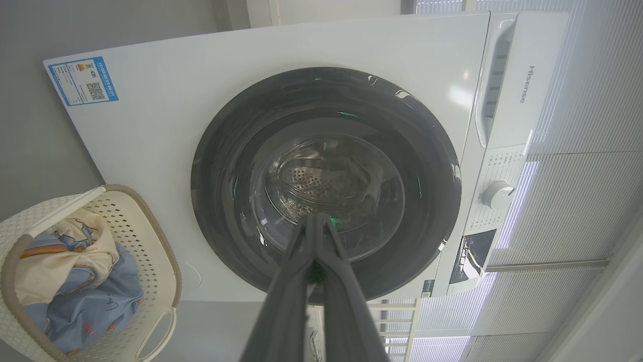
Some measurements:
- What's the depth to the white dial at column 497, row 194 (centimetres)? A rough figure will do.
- I'd estimate 43 cm.
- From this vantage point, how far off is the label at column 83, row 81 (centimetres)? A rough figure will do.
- About 38 cm.
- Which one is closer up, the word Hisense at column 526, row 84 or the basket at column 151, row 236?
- The word Hisense is the nearer one.
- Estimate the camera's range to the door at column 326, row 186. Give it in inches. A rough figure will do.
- 19 in or so.
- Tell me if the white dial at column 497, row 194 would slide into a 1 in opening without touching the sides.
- nope
